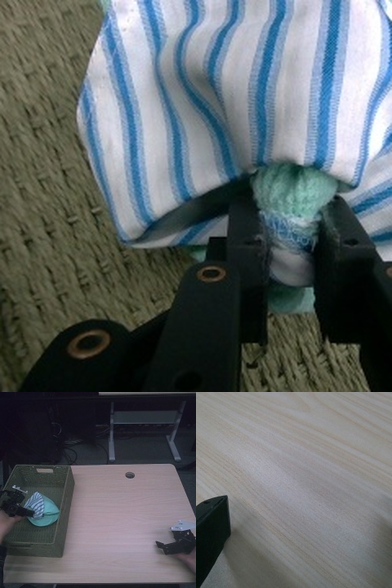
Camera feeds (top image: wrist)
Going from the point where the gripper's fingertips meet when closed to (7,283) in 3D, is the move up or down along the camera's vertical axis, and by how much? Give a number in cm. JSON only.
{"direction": "down", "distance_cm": 3.1}

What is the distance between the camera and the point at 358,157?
0.246ft

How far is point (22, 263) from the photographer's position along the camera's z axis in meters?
0.172

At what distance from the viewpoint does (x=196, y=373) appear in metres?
0.049

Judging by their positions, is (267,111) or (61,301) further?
(61,301)

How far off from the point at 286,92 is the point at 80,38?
0.145 meters

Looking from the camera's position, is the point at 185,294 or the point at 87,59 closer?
the point at 185,294

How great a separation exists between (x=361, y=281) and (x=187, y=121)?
5.7 centimetres

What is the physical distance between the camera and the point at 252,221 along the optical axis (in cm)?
8.4

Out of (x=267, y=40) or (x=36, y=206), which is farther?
(x=36, y=206)

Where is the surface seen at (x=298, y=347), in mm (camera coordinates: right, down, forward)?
(46, 69, 155)

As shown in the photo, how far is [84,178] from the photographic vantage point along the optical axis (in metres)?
0.176

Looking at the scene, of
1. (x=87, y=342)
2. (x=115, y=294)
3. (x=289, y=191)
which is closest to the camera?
(x=87, y=342)

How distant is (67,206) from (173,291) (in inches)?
2.47

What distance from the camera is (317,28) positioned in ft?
0.236

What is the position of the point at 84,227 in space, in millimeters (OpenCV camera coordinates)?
(-50, 15, 172)

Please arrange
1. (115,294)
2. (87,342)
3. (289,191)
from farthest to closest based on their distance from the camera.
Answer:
(115,294), (289,191), (87,342)

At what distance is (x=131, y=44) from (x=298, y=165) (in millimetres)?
53

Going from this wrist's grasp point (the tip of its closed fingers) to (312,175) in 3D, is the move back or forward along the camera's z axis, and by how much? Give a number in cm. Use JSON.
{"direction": "back", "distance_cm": 2.9}

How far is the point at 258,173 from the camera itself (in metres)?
0.088

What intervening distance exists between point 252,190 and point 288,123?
0.082ft

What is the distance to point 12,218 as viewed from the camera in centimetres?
17.6

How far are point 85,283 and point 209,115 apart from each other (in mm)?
111

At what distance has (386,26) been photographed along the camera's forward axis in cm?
7.0

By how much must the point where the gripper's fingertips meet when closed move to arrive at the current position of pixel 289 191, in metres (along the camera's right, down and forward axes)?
(-0.005, -0.009, -0.027)

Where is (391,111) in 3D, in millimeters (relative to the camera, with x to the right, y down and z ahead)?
(44, -19, 75)

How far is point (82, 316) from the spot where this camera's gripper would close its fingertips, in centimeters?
10.5
